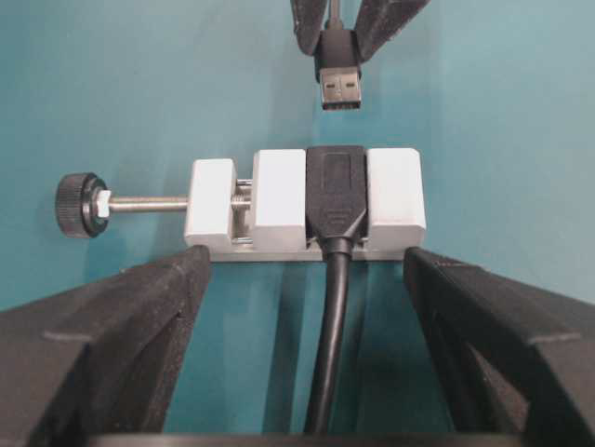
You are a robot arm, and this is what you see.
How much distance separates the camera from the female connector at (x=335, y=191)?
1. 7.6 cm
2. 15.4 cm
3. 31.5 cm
2
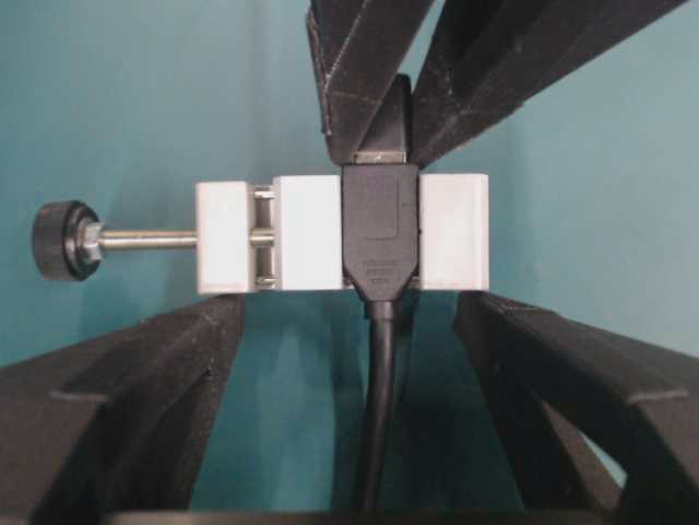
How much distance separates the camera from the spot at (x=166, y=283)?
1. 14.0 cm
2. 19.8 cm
2
